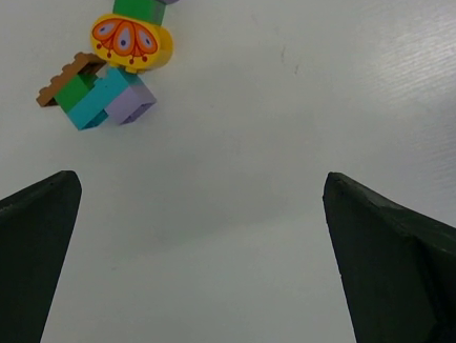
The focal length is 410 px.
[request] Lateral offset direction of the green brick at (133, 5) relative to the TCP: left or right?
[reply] Left
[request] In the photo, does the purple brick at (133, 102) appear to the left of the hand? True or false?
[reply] True
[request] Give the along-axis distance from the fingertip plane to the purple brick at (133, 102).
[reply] 0.154 m
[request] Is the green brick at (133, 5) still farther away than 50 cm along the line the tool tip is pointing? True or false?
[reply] False
